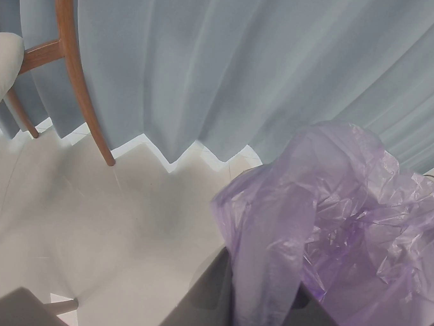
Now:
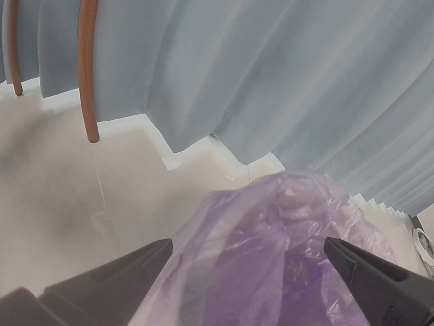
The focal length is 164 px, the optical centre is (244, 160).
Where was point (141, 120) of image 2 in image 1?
[142, 139]
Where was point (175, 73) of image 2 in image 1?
[159, 114]
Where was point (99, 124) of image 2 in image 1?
[112, 151]
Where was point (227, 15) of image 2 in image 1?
[183, 83]
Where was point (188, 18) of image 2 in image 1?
[157, 75]
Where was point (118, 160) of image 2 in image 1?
[133, 175]
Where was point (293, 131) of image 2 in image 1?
[264, 130]
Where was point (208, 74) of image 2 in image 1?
[181, 120]
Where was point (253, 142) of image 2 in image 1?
[227, 148]
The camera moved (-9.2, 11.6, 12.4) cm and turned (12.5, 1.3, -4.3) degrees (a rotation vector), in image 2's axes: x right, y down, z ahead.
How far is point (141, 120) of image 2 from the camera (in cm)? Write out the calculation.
Same point in image 1: (142, 139)
Lens distortion: too large to triangulate
Depth ≈ 39.0 cm
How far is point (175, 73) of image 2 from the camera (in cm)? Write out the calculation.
Same point in image 1: (159, 114)
Lens distortion: too large to triangulate
Depth ≈ 27.7 cm
